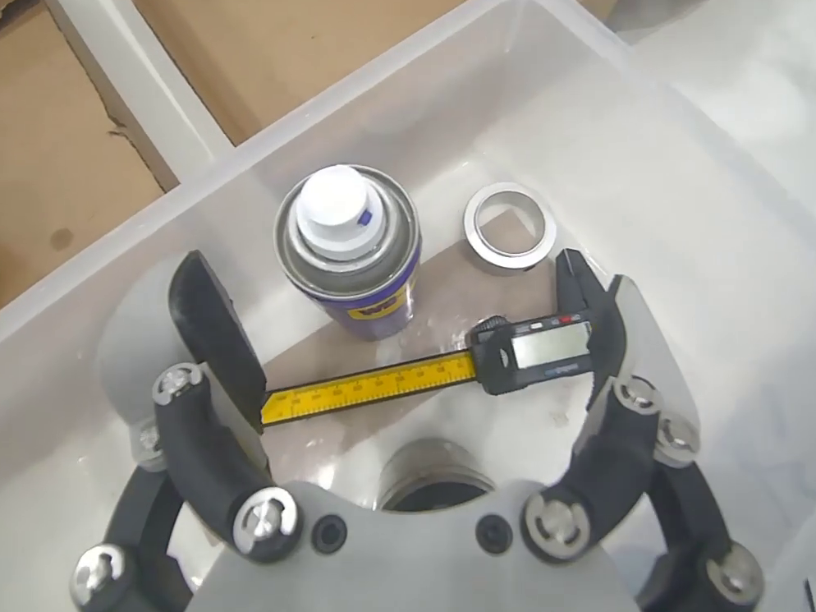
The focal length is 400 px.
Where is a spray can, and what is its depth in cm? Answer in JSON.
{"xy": [348, 225], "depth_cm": 9.9}
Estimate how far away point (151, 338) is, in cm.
8.7
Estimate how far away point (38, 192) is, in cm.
22.6
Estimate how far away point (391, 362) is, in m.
0.199
